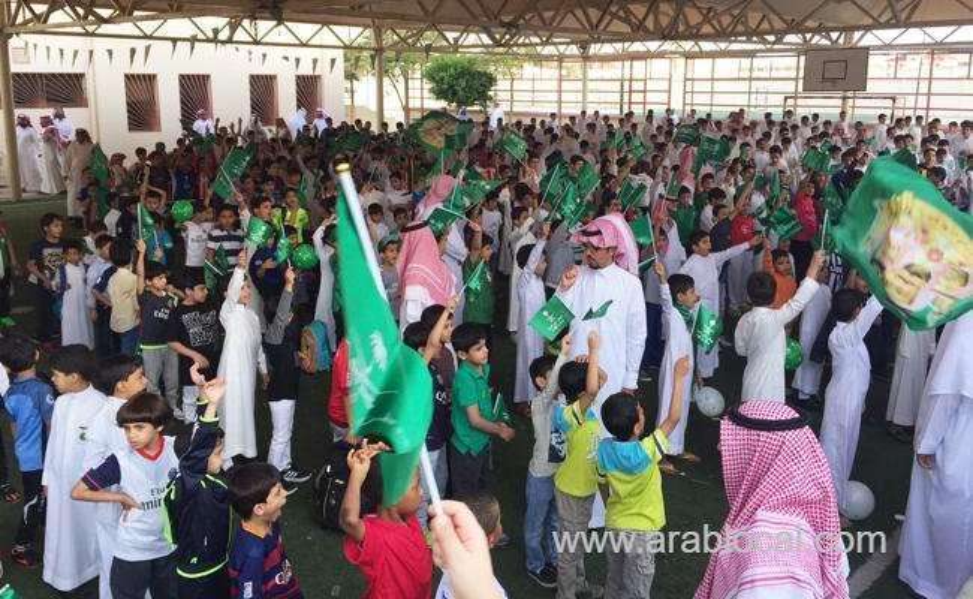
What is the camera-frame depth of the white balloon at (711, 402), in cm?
570.7
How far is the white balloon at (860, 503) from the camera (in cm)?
485.2
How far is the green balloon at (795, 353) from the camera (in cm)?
540.6
